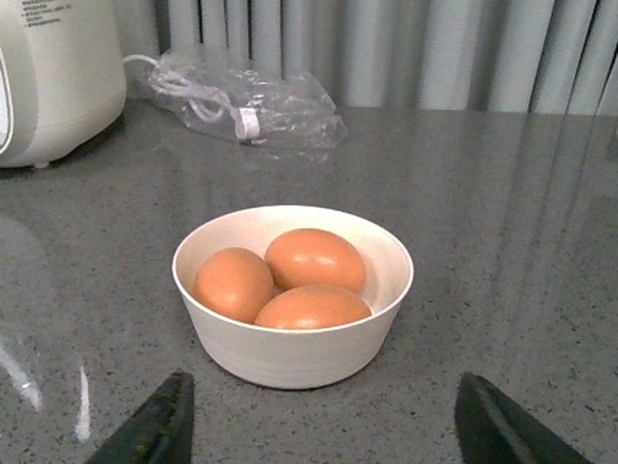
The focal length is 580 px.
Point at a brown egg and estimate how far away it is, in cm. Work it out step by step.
Position in the image: (318, 305)
Edges: (264, 307), (367, 307)
Size in pixels = 367 - 264 = 103 px
Physical size ≈ 4.8 cm
Depth = focal length × physical size / size in pixels = 580 × 4.8 / 103 = 27.0 cm
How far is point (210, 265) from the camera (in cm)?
29.4
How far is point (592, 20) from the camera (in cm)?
62.4
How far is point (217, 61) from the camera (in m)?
0.61
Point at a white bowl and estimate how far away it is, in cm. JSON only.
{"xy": [283, 359], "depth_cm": 25.0}
